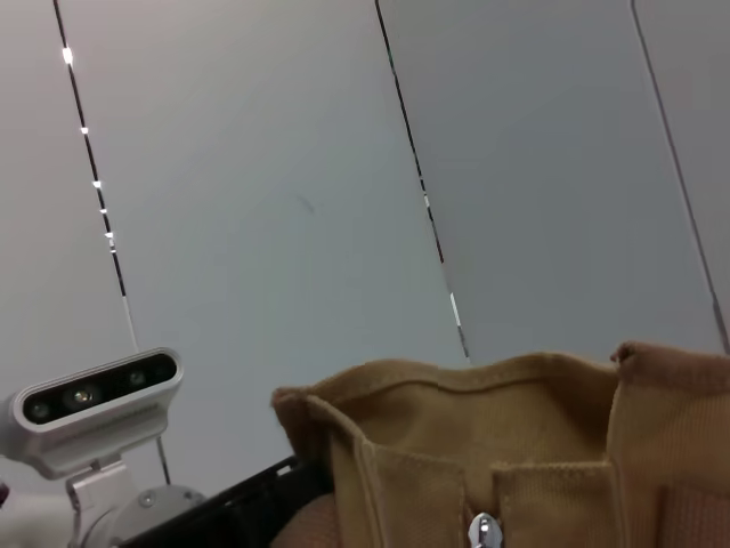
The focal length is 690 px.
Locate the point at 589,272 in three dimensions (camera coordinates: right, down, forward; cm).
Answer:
(21.9, -0.3, 70.4)

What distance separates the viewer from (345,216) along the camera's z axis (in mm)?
891

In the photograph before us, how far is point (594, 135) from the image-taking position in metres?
0.661

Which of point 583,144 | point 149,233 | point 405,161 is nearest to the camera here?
point 583,144

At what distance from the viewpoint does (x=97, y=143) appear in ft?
2.562

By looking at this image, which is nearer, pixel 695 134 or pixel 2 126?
pixel 695 134

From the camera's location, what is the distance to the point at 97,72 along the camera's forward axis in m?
0.791

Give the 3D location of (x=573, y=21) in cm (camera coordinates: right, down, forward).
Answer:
(19.0, -24.2, 66.1)

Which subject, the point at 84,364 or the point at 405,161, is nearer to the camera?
the point at 84,364

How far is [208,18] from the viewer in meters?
0.854

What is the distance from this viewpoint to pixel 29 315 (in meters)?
0.728

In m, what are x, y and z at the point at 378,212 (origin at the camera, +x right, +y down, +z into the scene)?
(0.007, -0.083, 0.910)

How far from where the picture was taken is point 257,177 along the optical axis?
851mm

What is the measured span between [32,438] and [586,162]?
21.37 inches

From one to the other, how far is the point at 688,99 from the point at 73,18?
0.652 metres

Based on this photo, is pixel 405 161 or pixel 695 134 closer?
pixel 695 134

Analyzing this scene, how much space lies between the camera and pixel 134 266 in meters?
0.778

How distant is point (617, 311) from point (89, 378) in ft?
1.660

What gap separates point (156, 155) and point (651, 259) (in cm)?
54.7

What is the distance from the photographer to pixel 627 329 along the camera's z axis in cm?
67.3

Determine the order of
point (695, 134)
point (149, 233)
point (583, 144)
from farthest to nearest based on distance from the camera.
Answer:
point (149, 233) > point (583, 144) > point (695, 134)

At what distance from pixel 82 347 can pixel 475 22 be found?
561 mm

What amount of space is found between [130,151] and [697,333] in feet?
2.030
